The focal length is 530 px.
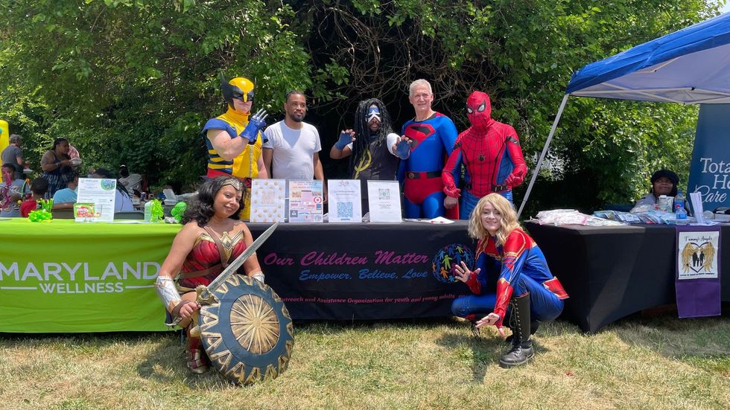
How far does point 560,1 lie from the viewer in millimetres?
5633

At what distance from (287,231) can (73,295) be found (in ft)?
4.49

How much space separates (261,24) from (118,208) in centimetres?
229

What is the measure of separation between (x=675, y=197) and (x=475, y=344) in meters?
2.18

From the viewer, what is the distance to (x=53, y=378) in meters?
2.78

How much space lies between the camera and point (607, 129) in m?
7.14

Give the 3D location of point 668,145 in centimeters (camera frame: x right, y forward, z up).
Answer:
(427, 745, 84)

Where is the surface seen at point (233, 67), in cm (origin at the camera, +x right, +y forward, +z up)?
(-137, 552, 144)

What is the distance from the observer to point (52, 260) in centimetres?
323

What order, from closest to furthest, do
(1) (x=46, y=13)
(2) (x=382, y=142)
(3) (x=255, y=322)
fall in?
(3) (x=255, y=322) → (2) (x=382, y=142) → (1) (x=46, y=13)

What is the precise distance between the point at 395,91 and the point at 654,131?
3484 millimetres

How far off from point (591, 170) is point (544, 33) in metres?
3.72

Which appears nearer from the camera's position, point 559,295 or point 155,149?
point 559,295

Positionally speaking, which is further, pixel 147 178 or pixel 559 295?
pixel 147 178

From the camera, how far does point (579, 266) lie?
3.44 metres

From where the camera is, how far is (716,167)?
588cm

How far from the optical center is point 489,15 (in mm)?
5617

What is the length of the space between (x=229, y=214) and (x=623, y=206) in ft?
13.2

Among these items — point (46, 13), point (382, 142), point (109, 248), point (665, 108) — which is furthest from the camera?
point (665, 108)

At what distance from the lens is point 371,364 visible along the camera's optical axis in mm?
2982

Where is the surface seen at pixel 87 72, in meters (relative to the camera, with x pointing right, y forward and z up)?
(-2.60, 4.97, 1.24)

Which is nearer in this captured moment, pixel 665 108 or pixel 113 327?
pixel 113 327

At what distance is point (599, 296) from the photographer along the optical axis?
3.43 m
